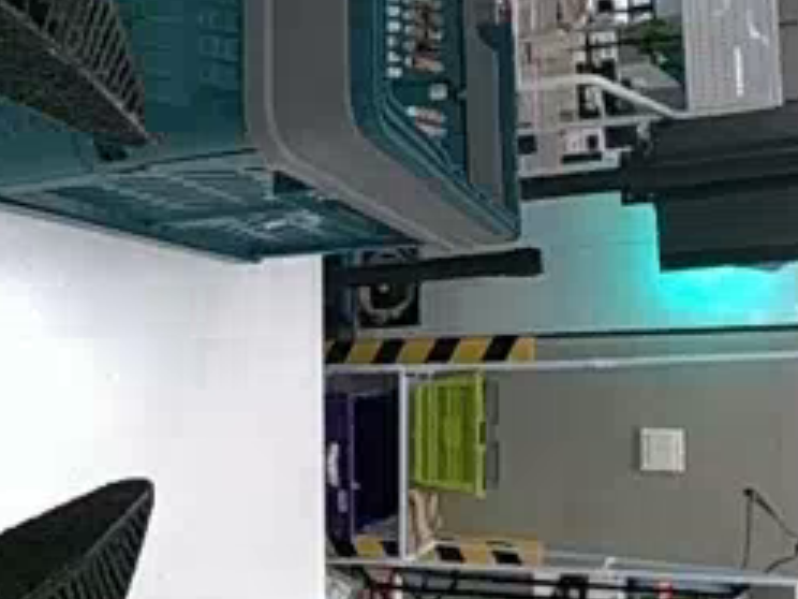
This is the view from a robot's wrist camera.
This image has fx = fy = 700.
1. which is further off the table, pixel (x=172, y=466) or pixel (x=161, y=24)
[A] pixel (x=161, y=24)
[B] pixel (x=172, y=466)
A
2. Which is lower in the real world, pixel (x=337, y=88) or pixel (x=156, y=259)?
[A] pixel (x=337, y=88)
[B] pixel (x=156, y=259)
B
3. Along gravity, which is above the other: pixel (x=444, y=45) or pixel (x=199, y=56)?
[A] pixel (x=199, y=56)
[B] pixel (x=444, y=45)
B
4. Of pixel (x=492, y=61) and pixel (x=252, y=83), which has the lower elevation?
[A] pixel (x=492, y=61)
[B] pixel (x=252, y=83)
B
